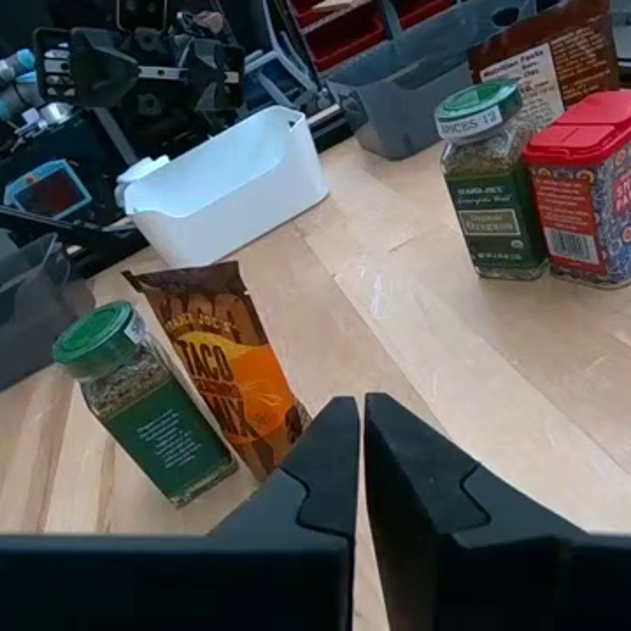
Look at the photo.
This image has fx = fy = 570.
Prompt: In a per-half count of items, which half's total, left or right, does the green-lidded jar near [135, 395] add to?
Response: Left

Prompt: If the green-lidded jar slid sideways at a constant speed, which way, left or right, would get it out of the photo sooner?
Response: Left

